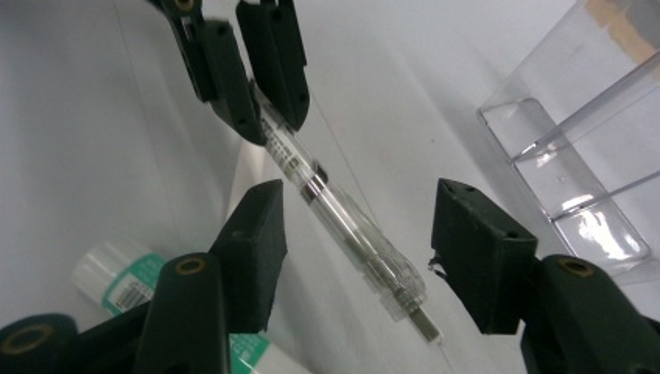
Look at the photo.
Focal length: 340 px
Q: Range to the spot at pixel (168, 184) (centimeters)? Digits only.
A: 16.1
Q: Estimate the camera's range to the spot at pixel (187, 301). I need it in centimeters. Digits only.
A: 5.6
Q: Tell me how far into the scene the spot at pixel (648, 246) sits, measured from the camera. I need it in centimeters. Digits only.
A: 20.2
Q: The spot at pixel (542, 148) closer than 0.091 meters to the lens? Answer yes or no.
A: No
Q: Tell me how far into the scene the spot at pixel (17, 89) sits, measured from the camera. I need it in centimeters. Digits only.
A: 16.6
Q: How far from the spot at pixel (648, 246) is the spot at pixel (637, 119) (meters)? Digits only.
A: 0.081
